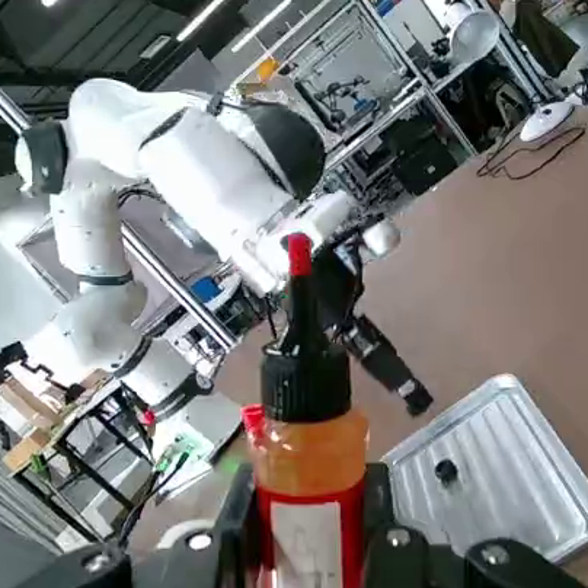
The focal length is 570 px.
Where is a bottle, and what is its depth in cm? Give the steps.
Pixel: (309, 438)
Opposite edges: (248, 435), (367, 435)
Apparent size = 367 - 248 = 119 px
Actual size: about 2.8 cm
Depth = focal length * actual size / apparent size = 570 * 2.8 / 119 = 13.4 cm
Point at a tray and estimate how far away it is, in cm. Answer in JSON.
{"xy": [518, 486], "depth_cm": 50.0}
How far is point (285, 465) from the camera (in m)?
0.125
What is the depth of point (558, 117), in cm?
128.6
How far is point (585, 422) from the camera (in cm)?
51.7
